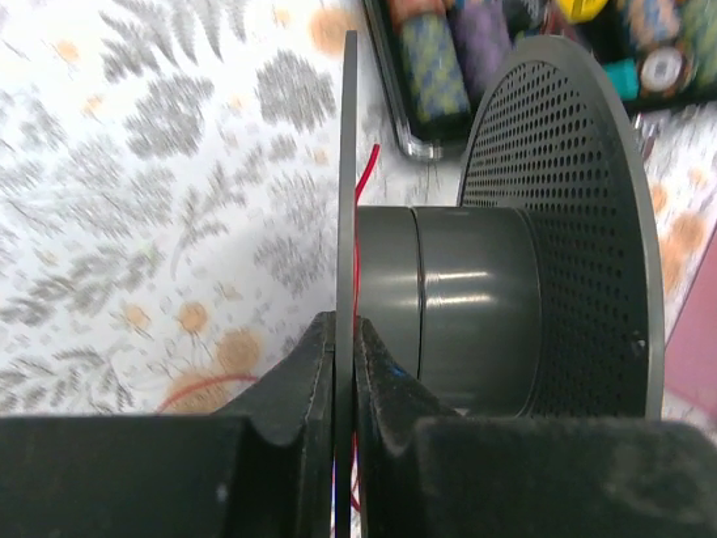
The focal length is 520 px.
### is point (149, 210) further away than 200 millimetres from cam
yes

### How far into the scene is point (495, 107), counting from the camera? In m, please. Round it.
0.21 metres

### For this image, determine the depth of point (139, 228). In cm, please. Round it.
35 centimetres

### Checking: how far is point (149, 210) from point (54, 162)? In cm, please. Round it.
7 centimetres

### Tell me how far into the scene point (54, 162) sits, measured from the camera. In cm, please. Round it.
34 centimetres

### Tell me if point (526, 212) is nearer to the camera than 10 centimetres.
no

